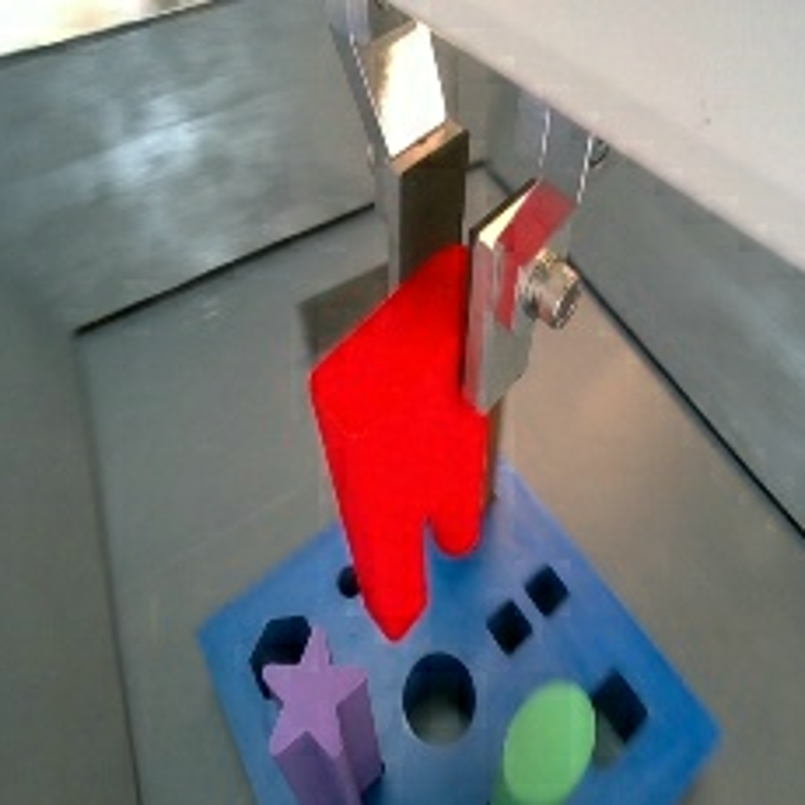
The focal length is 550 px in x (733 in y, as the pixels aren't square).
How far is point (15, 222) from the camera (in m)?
0.530
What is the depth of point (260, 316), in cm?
56.8
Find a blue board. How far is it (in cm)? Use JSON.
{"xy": [526, 582], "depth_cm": 36.0}
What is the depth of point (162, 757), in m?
0.358
